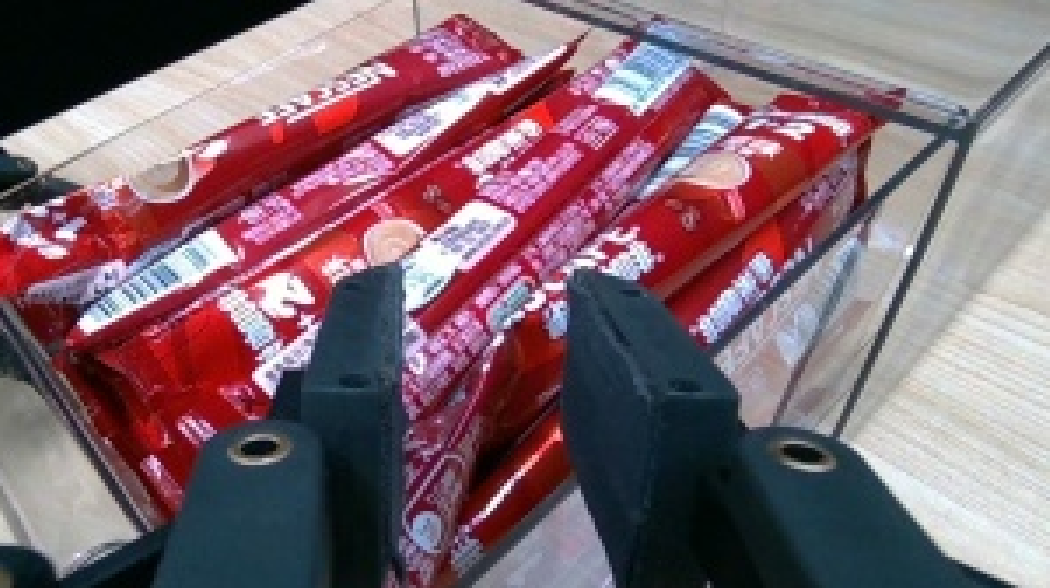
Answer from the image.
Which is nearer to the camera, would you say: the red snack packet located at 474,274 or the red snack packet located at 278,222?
The red snack packet located at 474,274 is closest.
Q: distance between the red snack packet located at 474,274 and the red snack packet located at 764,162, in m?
My estimate is 0.056 meters.
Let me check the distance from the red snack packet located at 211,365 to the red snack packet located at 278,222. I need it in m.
Approximately 0.050 meters.
